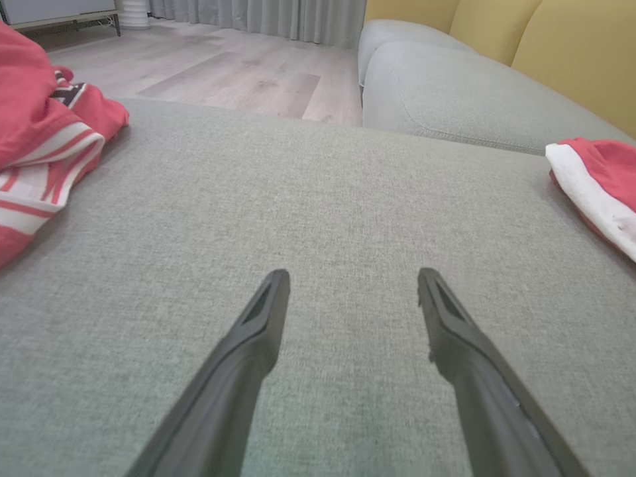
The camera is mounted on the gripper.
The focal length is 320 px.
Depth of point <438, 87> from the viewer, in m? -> 0.682
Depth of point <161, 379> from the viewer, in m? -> 0.126
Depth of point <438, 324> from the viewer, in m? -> 0.081
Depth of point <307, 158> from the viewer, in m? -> 0.273
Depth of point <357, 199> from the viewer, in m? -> 0.227
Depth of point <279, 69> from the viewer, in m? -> 2.172
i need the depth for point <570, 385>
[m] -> 0.128
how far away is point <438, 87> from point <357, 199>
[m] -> 0.590
